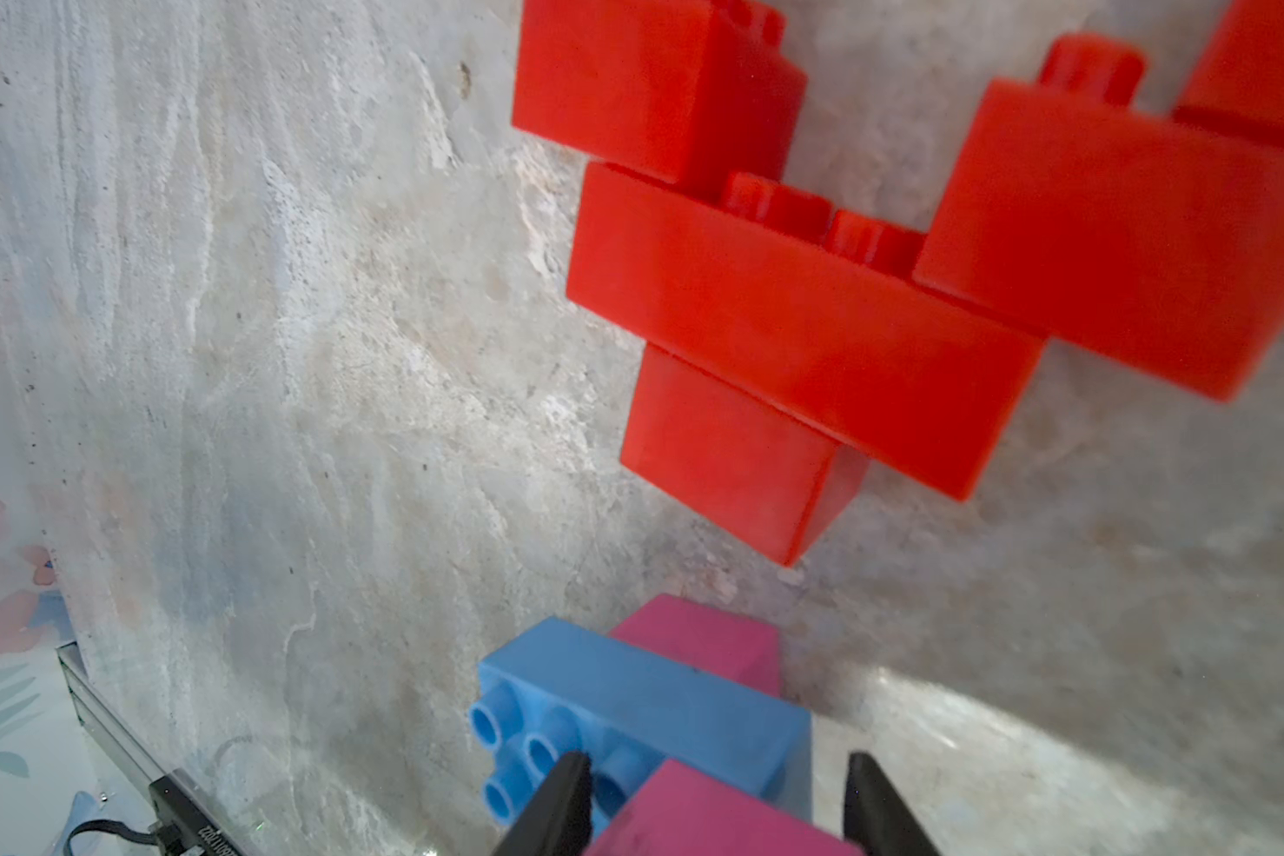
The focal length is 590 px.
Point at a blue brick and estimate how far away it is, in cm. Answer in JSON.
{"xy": [574, 691], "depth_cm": 10.3}
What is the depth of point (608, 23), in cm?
7.7
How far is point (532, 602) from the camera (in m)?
0.162
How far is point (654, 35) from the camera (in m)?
0.074
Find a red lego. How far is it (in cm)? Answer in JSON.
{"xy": [661, 82], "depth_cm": 7.5}
